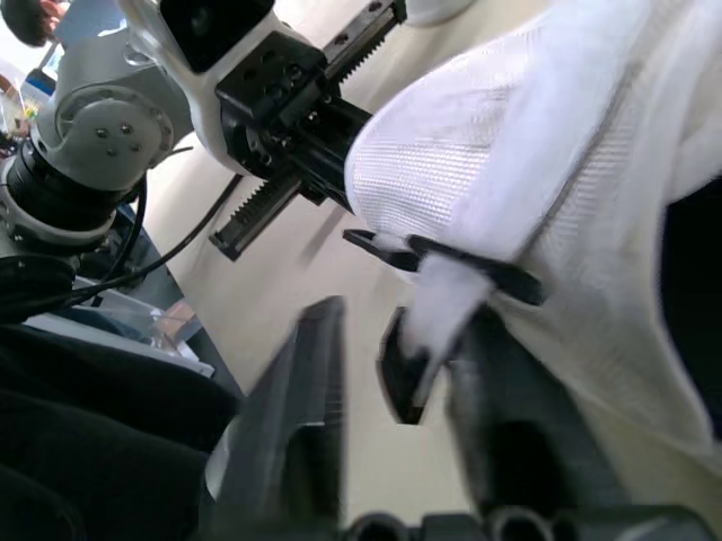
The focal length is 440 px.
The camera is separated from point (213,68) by 15.0 cm.
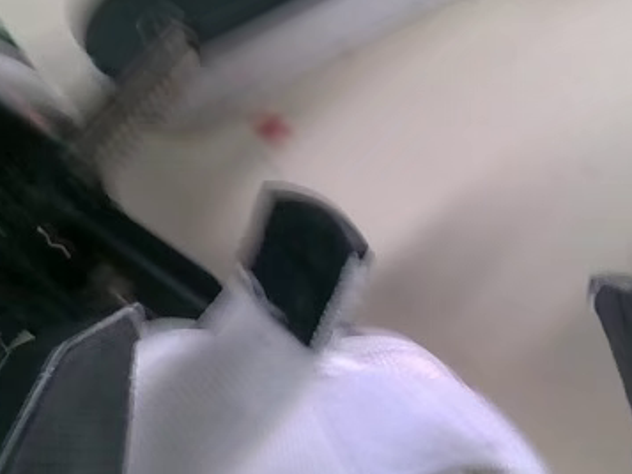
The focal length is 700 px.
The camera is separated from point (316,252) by 11.5 cm.
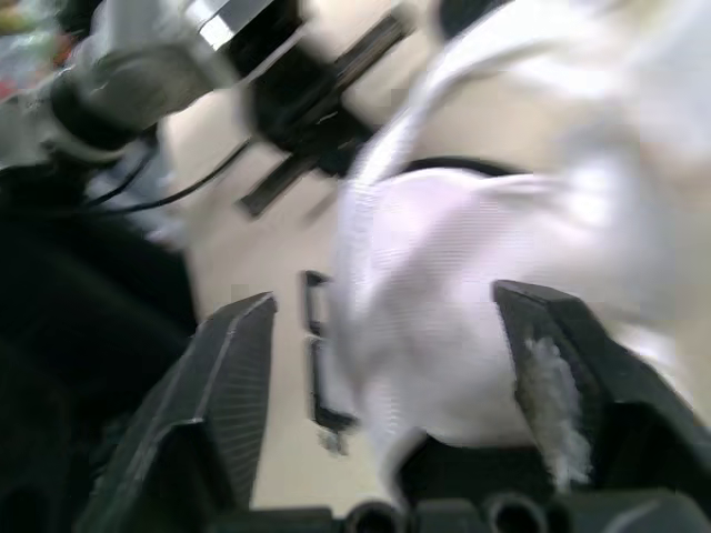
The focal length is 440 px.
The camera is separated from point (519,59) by 20.5 cm.
